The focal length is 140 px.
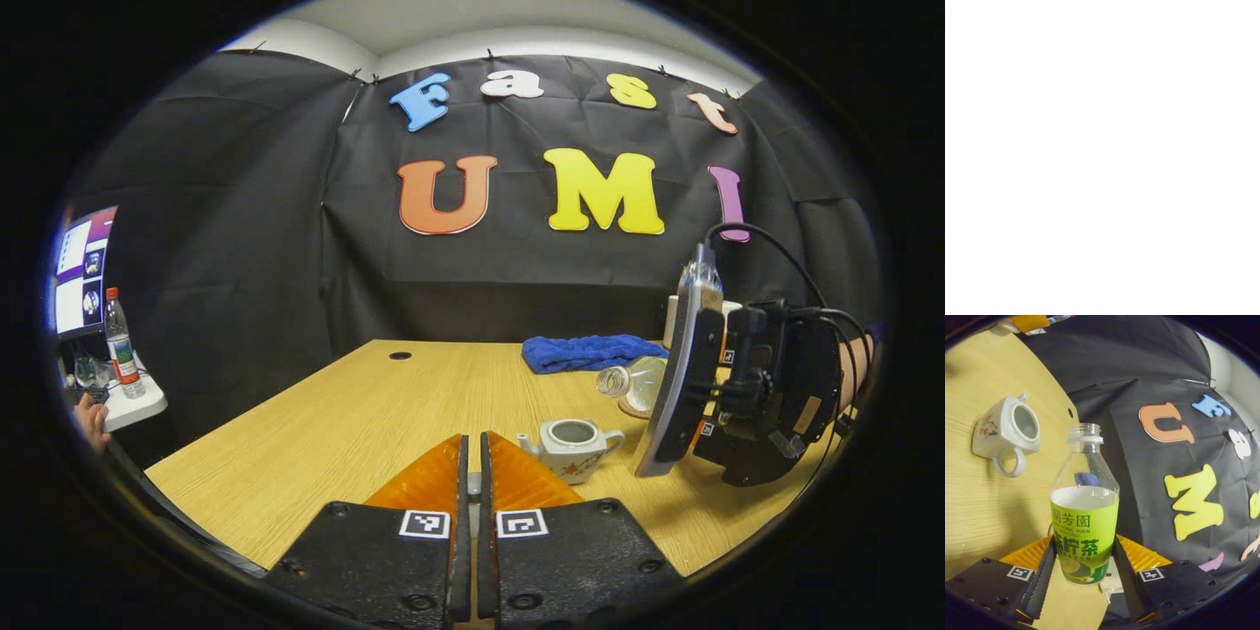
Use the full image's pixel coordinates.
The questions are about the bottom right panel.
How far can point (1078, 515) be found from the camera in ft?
0.300

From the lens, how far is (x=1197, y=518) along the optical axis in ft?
1.762

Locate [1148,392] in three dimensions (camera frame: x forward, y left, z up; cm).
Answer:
(79.1, -33.4, 63.1)

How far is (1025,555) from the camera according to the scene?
0.077 meters

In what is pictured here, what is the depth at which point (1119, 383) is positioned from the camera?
2.673ft

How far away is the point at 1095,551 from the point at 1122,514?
20.60 inches

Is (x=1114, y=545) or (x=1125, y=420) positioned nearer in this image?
(x=1114, y=545)

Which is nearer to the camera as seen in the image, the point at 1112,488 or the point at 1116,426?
the point at 1112,488

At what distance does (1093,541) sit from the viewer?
0.097 m

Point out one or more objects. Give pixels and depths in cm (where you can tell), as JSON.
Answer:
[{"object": "teapot", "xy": [1005, 431]}, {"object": "bottle", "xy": [1084, 507], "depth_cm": 9.3}]

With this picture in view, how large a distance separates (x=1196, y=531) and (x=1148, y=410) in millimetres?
800

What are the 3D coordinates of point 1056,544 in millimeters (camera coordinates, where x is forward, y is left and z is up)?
(108, 40, -74)

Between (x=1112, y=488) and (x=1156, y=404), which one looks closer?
(x=1112, y=488)

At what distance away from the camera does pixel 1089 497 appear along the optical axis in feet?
0.316

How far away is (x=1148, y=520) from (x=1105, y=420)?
0.631 metres

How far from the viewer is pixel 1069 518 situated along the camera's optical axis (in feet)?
0.302

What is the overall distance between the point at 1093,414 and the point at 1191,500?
2.480ft

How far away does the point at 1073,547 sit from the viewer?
0.316ft
